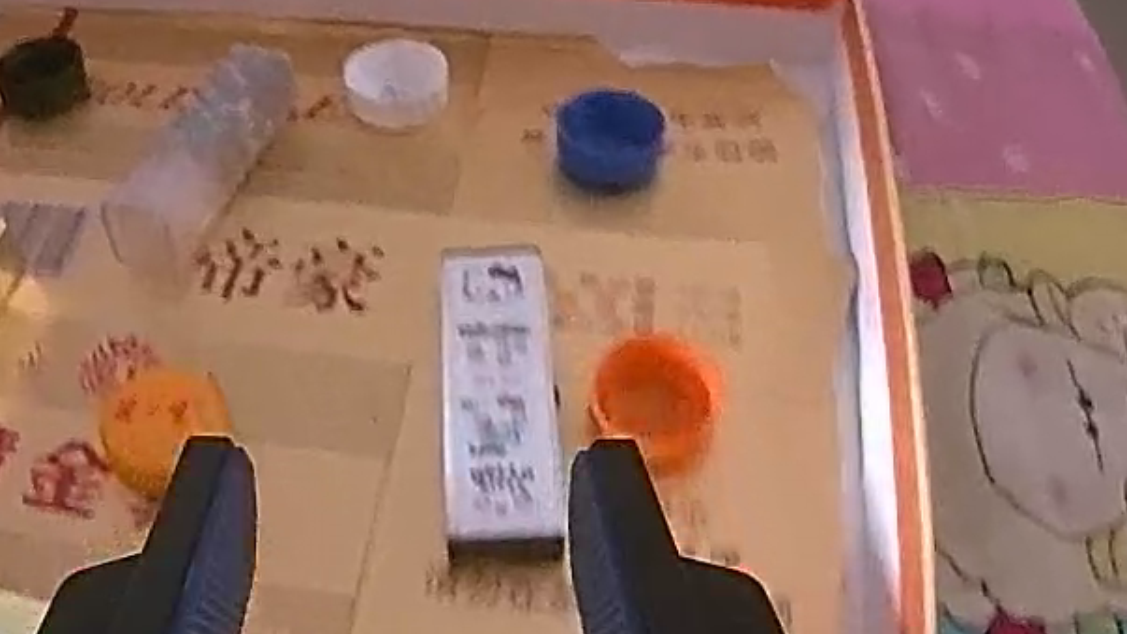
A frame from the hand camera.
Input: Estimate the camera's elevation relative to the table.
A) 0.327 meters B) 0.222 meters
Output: B
